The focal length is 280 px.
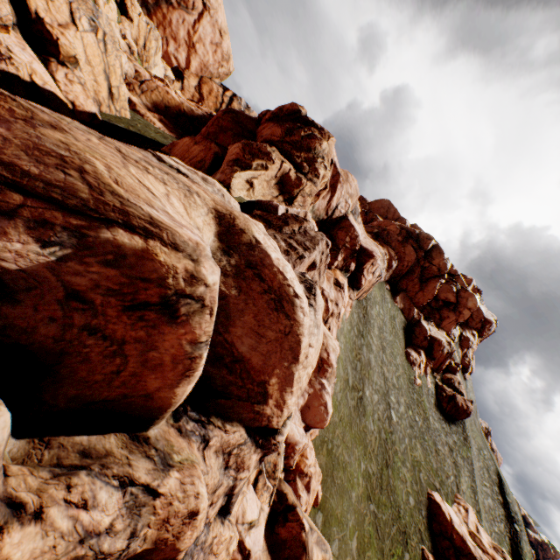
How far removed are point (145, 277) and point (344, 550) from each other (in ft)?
91.5

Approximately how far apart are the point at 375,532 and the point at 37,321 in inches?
1312

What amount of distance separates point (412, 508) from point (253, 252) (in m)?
38.7

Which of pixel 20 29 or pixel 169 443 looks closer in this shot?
pixel 169 443

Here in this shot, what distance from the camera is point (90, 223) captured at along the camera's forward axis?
2.87 meters

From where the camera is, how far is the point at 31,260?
2.61 m

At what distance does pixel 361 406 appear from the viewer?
29422 millimetres

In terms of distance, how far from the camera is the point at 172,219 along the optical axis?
11.9 feet

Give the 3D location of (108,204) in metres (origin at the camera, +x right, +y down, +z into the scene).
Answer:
(-1.94, -0.85, 3.16)

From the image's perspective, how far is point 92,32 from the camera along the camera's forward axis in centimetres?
2206

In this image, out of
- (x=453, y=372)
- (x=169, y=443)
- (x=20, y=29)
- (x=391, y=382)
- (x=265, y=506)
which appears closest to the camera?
(x=169, y=443)

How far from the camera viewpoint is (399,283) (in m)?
49.8

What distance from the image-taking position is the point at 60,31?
1966 cm

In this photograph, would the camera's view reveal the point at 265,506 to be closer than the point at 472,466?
Yes

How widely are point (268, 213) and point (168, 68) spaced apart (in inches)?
2314

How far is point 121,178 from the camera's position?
370 centimetres

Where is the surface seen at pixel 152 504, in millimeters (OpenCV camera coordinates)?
(-1526, 2690, 3355)

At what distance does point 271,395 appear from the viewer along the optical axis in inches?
220

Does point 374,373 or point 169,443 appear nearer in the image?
point 169,443

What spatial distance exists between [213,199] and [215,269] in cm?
275

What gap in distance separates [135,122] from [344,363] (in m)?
31.9

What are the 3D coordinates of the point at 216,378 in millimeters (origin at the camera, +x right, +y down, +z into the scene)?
(-1217, 1888, 5371)

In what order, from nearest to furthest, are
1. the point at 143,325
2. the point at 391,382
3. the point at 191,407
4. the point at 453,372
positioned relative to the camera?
the point at 143,325 < the point at 191,407 < the point at 391,382 < the point at 453,372
